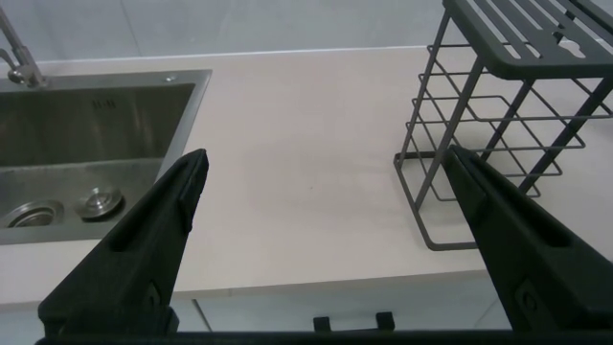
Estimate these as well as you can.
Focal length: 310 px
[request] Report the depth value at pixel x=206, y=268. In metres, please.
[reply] 0.318m
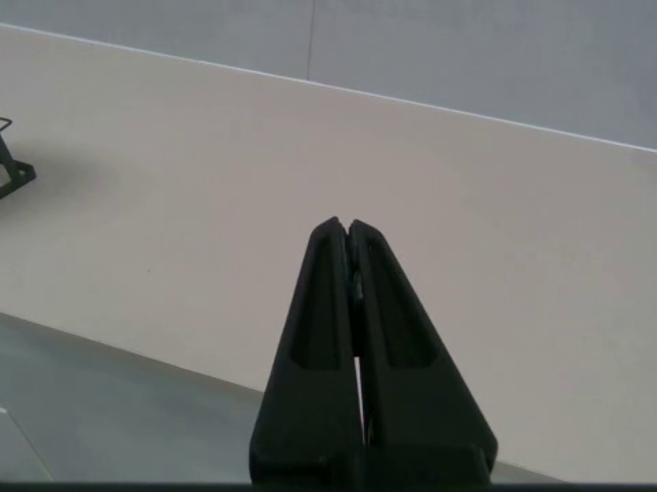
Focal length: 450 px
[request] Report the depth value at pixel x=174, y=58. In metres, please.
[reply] 0.752m
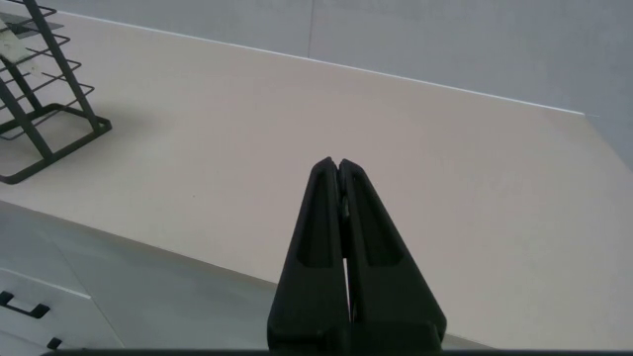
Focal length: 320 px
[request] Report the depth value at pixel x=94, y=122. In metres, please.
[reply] 0.438m
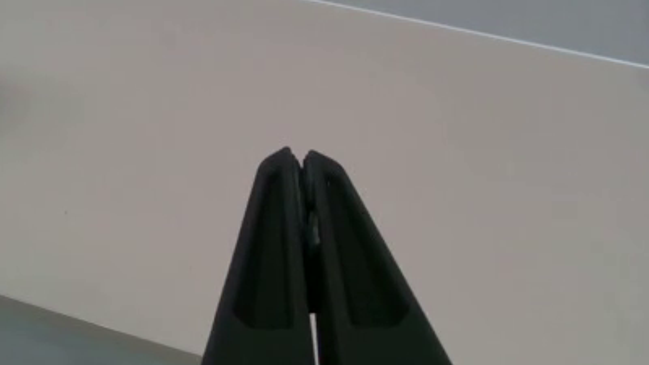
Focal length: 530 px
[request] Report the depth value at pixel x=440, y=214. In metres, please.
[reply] 0.414m
